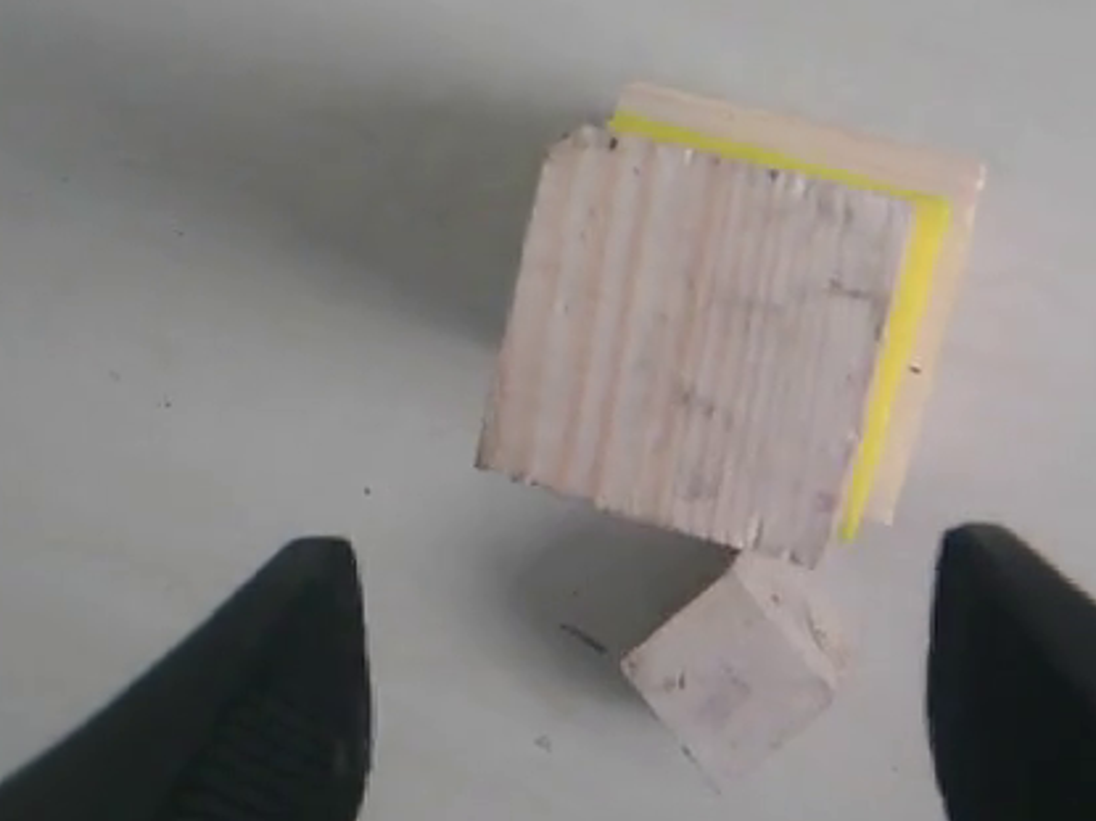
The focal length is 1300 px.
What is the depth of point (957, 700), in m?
0.111
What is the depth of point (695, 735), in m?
0.322
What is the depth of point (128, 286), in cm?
40.6
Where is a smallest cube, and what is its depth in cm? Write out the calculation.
Position in the image: (746, 666)
Edges: (691, 602), (801, 726)
Size in the image = √((801 − 691)² + (726 − 602)²) = 166 px
Real size ≈ 3.9 cm
Depth = focal length × real size / size in the image = 1300 × 3.9 / 166 = 30.5 cm
